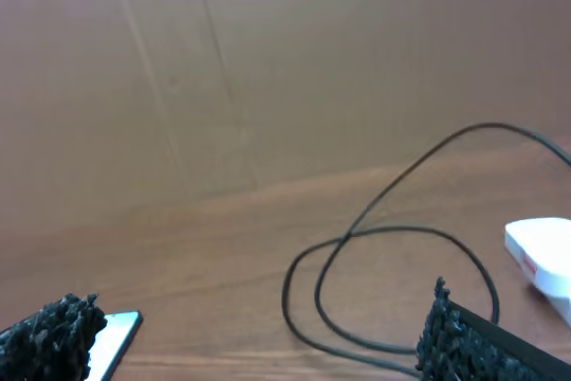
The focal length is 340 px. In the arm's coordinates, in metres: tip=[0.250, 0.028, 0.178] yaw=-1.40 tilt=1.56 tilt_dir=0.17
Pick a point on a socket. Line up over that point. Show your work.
Socket: pixel (556, 260)
Going straight down, the gripper lands: below the picture
Offset right in the picture ~ 0.192 m
Offset up in the picture ~ 0.139 m
Picture right, in the arm's axes = (cos(yaw), sin(yaw)) = (cos(-1.40), sin(-1.40)) = (0.170, -0.985)
Picture up, in the arm's axes = (-sin(yaw), cos(yaw)) = (0.985, 0.170)
Move = offset right * picture right + offset up * picture up = 0.192 * (0.170, -0.985) + 0.139 * (0.985, 0.170) = (0.170, -0.165) m
Target = tip + move = (0.250, 0.028) + (0.170, -0.165) = (0.420, -0.137) m
Distance to move = sqrt(0.170**2 + (-0.165)**2) = 0.237 m
Lined up before the move (within 0.02 m)? 0.237 >= 0.02, so no
